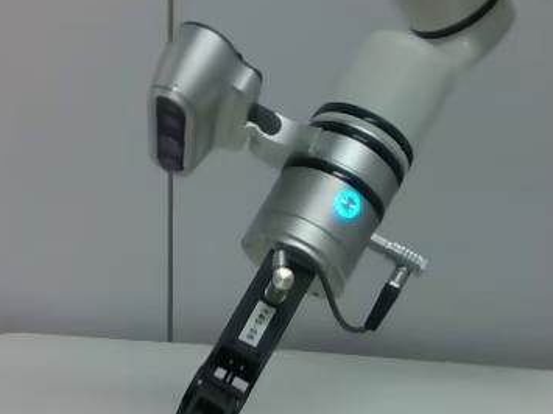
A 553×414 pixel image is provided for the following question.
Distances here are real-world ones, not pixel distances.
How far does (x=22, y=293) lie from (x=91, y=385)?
172 mm

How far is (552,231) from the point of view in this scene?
0.787 m

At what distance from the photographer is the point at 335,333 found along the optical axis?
0.816 m

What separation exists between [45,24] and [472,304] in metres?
0.426

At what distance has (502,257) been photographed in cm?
79.4

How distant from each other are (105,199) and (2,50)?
0.494 ft

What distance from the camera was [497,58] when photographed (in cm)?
76.9

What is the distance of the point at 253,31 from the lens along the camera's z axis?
2.567ft

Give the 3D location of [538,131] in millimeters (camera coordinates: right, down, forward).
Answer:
(208, -59, 776)

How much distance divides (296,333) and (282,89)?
20.9cm

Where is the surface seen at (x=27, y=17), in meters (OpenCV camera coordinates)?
(-0.207, -0.157, 0.797)

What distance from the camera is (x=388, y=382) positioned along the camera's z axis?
72.9 centimetres

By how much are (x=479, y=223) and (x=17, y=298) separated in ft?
1.335

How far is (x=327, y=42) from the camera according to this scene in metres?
0.778

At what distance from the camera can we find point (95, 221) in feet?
2.695

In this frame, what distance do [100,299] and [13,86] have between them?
0.650 feet

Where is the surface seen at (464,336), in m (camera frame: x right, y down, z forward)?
(0.159, 0.111, 0.807)

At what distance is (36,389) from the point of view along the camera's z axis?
0.687 m
